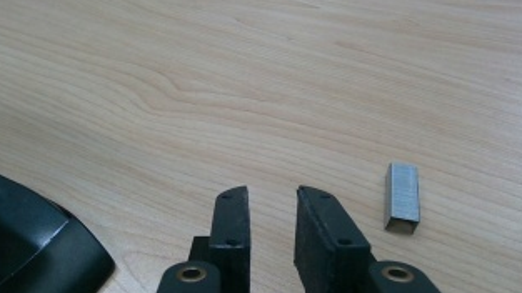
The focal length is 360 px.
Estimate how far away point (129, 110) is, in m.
0.229
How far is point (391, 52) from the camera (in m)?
0.262
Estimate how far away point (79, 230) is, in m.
0.154
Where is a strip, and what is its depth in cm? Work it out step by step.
Pixel: (402, 198)
Endpoints: (386, 198), (419, 198)
Span in the image = 419 - 386 = 33 px
Real span ~ 1.4 cm
Distance from the camera = focal length * real span / span in the image = 360 * 1.4 / 33 = 15.3 cm
